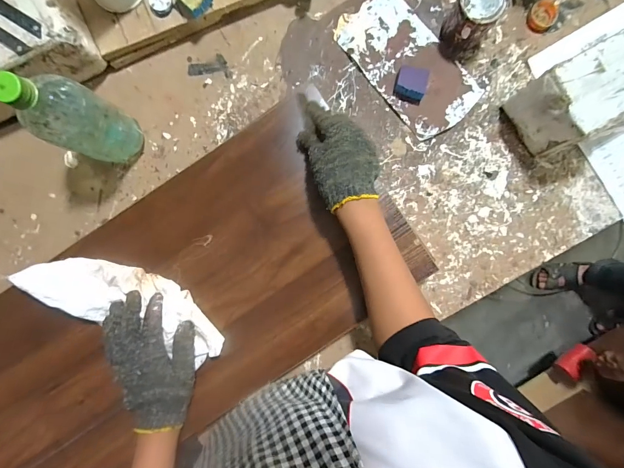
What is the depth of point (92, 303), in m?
0.424
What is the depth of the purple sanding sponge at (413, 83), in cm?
50.2
